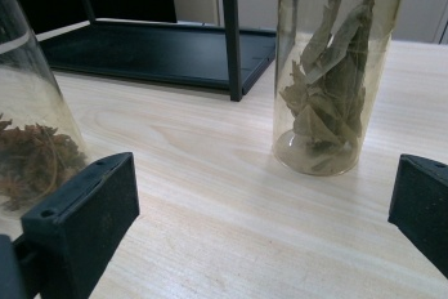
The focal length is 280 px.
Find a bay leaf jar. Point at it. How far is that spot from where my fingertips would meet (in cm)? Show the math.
Where the fingertips would meet: at (258, 160), depth ≈ 11.2 cm
Bay leaf jar: at (336, 22), depth ≈ 14.0 cm
Forward = object depth − fingertip depth = 14.0 − 11.2 = 2.8 cm
Right of the fingertips ≈ 4.2 cm
Down from the fingertips ≈ -6.8 cm
Straight-line distance = √(forward² + right² + down²) = √(2.8² + 4.2² + (-6.8)²) = 8.5 cm
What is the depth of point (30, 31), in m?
0.147
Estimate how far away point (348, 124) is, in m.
0.175
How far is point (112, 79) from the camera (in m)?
0.348
